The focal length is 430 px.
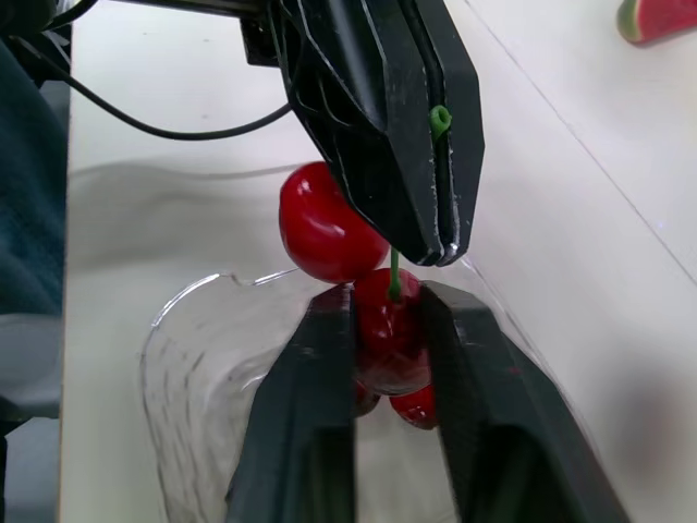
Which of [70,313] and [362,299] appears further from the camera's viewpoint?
[70,313]

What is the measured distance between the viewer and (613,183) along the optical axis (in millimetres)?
321

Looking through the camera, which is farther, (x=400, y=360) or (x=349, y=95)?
(x=400, y=360)

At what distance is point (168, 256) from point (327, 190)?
0.206 m

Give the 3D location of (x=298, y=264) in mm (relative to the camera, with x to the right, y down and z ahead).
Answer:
(-13, 1, 110)

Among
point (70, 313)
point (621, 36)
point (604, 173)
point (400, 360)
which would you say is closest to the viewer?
point (400, 360)

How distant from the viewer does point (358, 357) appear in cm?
9.1

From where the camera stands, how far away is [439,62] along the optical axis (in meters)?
0.072

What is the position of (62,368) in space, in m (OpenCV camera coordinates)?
(-0.157, 0.059, 0.233)

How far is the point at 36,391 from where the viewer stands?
1.166ft

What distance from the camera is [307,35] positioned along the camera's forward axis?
0.230 ft

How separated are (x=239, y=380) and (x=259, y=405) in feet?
0.586

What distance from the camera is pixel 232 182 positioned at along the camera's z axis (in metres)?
0.298

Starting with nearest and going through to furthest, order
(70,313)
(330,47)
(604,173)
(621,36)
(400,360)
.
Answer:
(330,47), (400,360), (70,313), (604,173), (621,36)

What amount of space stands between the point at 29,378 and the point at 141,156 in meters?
0.213

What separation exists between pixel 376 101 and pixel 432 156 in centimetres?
1.3

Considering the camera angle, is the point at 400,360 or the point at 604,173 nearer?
the point at 400,360

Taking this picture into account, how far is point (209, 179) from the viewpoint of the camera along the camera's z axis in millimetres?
299

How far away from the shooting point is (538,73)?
382 mm

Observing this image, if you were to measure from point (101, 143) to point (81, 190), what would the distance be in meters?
0.043

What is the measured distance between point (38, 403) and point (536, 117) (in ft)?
1.575

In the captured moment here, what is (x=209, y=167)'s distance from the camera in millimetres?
305

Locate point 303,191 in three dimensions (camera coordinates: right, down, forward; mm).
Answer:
(-10, -15, 93)
